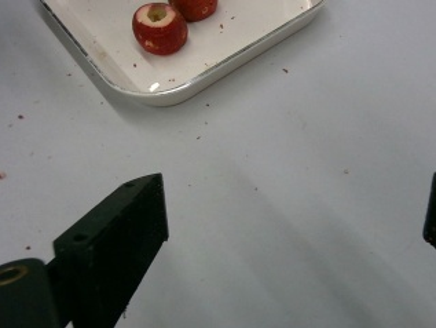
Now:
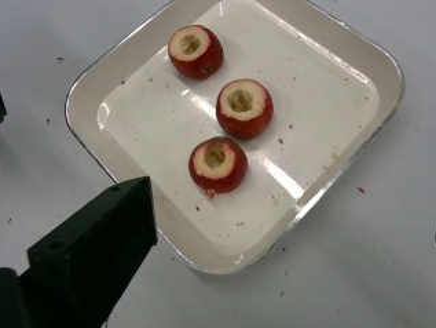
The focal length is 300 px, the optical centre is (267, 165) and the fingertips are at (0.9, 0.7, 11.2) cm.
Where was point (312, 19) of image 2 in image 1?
out of view
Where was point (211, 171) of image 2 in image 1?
[151, 22]
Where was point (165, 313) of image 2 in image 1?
[83, 143]
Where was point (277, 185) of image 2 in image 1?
[211, 56]
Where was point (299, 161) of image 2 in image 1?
[233, 43]
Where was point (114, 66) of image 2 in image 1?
out of view
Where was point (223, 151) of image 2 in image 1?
[166, 11]
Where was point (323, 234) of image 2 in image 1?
[246, 98]
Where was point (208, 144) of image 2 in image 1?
[153, 4]
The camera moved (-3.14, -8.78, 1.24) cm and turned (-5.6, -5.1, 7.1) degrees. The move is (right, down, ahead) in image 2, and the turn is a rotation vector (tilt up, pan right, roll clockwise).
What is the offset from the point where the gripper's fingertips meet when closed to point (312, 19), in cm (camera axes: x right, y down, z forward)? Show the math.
Same point in image 1: out of view, so can't triangulate
Depth ≈ 18.0 cm
Right of the camera = (x − centre x) × depth / focal length = (312 − 267) × 18.0 / 300 = 2.7 cm
Down from the camera = (y − centre y) × depth / focal length = (19 − 165) × 18.0 / 300 = -8.8 cm
From the fingertips = (right, down, depth) − fingertips = (2.7, -8.8, 18.0) − (0.9, 0.7, 11.2) = (1.8, -9.5, 6.8) cm
Between the fingers? no
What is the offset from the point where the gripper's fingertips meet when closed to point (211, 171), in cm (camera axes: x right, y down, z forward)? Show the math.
Same point in image 1: (151, 22)
Lens distortion: small
With the camera's turn undone = (151, 22) rotated by (5.6, 5.1, -7.1) degrees = (157, 4)
Parallax in y = 4 − 171 = -167 px
Pixels from centre = 4 − 165 = -161 px
Depth = (focal length × move down − pixels from centre × move ahead) / parallax = (300 × (-8.78) − (-161) × 1.24) / (-167) = (-2634 − (-199.64)) / (-167) = -2434.36 / (-167) = 14.6 cm
Right of the camera = (x − centre x) × depth / focal length = (211 − 267) × 14.6 / 300 = -2.7 cm
Down from the camera = (y − centre y) × depth / focal length = (171 − 165) × 14.6 / 300 = 0.3 cm
From the fingertips = (right, down, depth) − fingertips = (-2.7, 0.3, 14.6) − (0.9, 0.7, 11.2) = (-3.6, -0.4, 3.4) cm
Between the fingers? no
